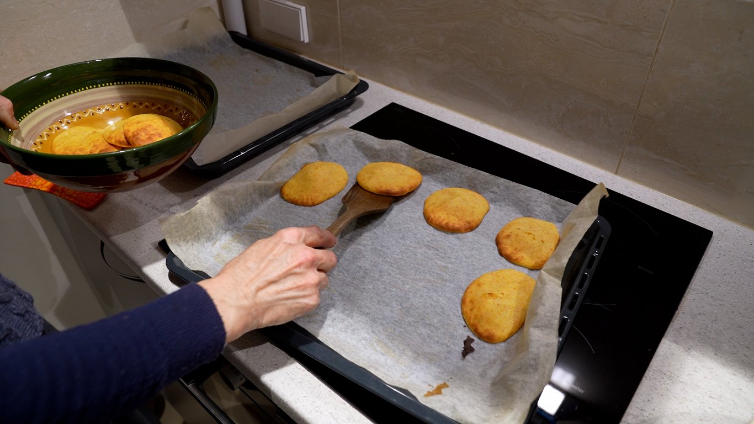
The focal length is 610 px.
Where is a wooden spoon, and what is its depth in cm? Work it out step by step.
Location: (360, 207)
Endpoints: (327, 227), (401, 196)
Apparent size = sqrt((401 - 327)^2 + (227 - 196)^2) = 80 px
Actual size: about 9.2 cm
Depth = focal length * actual size / apparent size = 610 * 9.2 / 80 = 70.2 cm
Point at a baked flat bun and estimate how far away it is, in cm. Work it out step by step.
Location: (497, 304)
Endpoints: (473, 333), (523, 273)
Apparent size = sqrt((523 - 473)^2 + (333 - 273)^2) = 78 px
Actual size: about 7.6 cm
Depth = focal length * actual size / apparent size = 610 * 7.6 / 78 = 59.4 cm
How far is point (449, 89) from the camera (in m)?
0.889
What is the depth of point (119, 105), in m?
0.724
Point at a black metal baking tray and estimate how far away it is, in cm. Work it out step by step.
Location: (285, 129)
Endpoints: (208, 177), (324, 65)
Apparent size = sqrt((324 - 208)^2 + (177 - 65)^2) = 161 px
Actual size: about 22.3 cm
Depth = focal length * actual size / apparent size = 610 * 22.3 / 161 = 84.5 cm
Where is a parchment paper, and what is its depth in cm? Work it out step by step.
Location: (405, 273)
Endpoints: (214, 191), (556, 339)
Apparent size = sqrt((556 - 214)^2 + (339 - 191)^2) = 373 px
Actual size: about 39.3 cm
Depth = focal length * actual size / apparent size = 610 * 39.3 / 373 = 64.3 cm
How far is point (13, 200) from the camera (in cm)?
88.6
